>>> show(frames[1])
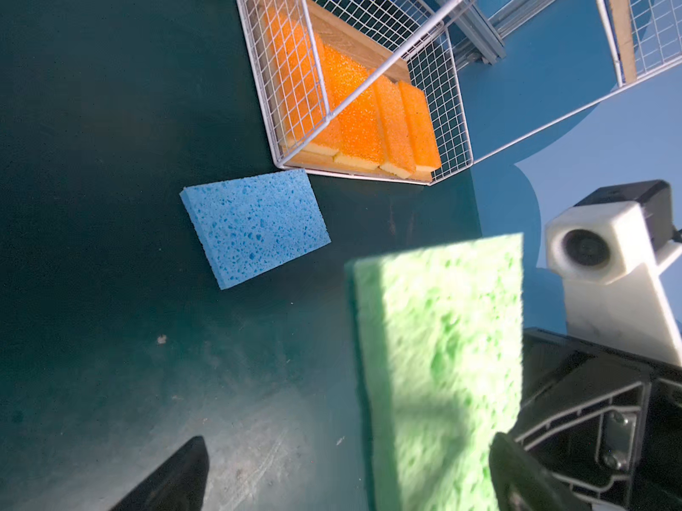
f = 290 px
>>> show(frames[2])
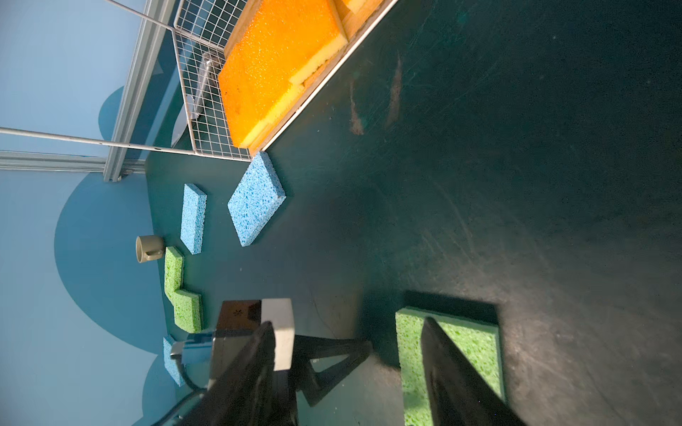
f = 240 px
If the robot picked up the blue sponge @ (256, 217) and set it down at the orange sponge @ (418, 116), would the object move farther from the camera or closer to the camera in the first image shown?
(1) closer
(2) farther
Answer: 2
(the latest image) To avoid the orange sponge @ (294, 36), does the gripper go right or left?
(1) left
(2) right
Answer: 2
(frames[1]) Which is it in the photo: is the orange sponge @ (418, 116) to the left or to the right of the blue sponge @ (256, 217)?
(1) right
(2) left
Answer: 1
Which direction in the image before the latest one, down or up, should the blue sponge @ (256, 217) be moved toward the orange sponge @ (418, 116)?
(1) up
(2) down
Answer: 1
